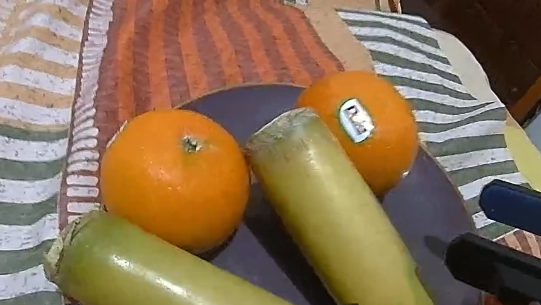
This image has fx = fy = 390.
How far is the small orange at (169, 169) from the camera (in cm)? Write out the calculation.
True size ~ 5.9 cm
Edges: (111, 141), (244, 207)
Apparent size = sqrt((244 - 111)**2 + (207 - 141)**2) = 148 px
Depth = focal length * true size / apparent size = 390 * 5.9 / 148 = 15.5 cm
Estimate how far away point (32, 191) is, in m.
0.17
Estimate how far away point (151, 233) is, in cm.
13.3
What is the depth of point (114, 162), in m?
0.14
